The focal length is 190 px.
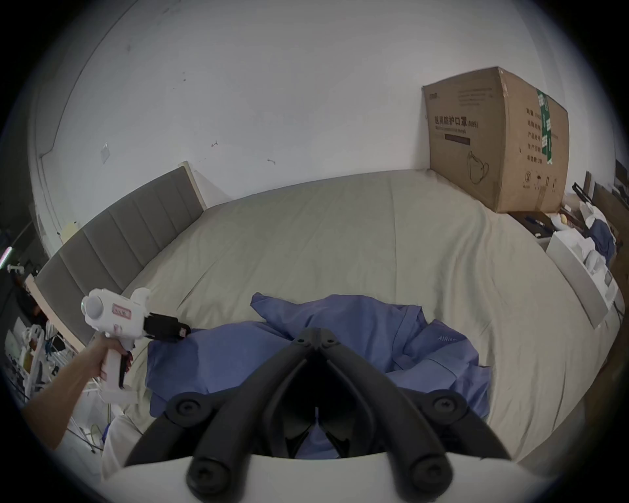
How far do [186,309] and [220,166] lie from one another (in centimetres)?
97.8

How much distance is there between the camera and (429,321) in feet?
0.763

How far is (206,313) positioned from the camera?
0.347 meters

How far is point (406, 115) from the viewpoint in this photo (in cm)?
74.6

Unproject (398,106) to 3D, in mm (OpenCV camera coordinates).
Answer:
(447, -768, 726)

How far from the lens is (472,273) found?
0.273 meters

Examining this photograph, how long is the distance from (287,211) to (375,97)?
77.5cm

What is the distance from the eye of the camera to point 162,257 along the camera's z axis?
670mm

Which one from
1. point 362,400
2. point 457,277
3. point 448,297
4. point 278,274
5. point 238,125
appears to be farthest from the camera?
point 238,125

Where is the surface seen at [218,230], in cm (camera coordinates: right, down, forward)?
(-41.0, -9.3, 72.9)

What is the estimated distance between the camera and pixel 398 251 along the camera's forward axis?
0.374 metres

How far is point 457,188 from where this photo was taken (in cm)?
59.9

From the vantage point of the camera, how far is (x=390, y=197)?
0.618m

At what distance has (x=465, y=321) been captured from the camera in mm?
210

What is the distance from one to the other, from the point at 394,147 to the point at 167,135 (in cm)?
148.3

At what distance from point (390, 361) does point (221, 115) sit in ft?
4.225

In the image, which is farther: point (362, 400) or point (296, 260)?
point (296, 260)

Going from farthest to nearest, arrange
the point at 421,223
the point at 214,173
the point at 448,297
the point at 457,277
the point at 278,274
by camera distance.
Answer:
the point at 214,173 > the point at 421,223 > the point at 278,274 > the point at 457,277 > the point at 448,297

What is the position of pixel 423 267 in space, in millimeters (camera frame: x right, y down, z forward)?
(212, 30, 321)

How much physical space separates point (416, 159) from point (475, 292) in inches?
36.55

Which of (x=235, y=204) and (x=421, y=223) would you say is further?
(x=235, y=204)

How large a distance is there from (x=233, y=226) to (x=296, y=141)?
0.585 m
